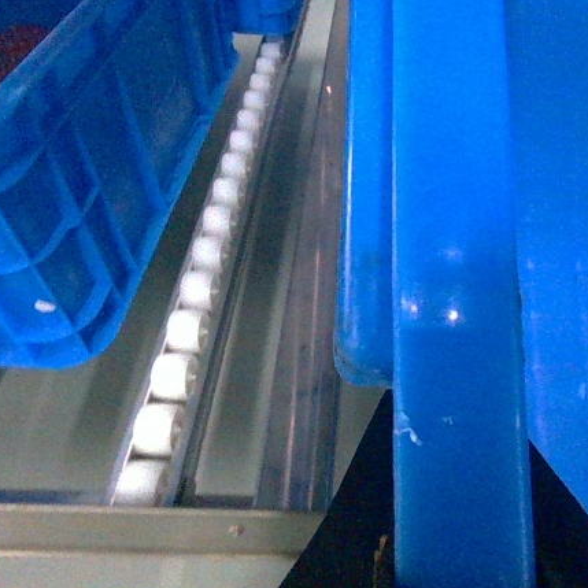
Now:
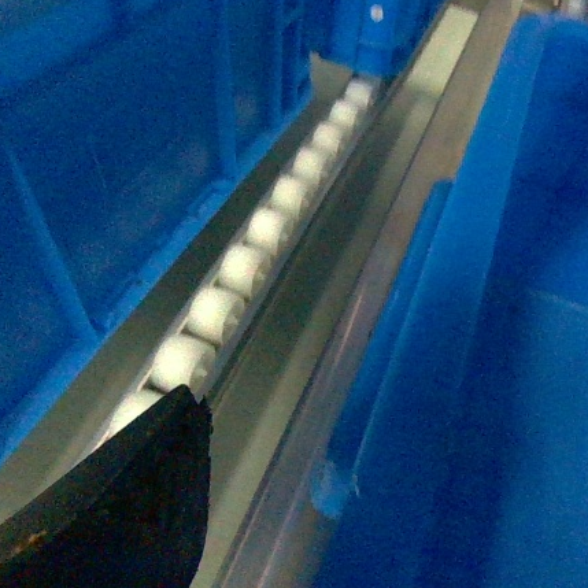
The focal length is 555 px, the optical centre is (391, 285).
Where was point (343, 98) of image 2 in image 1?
[260, 60]
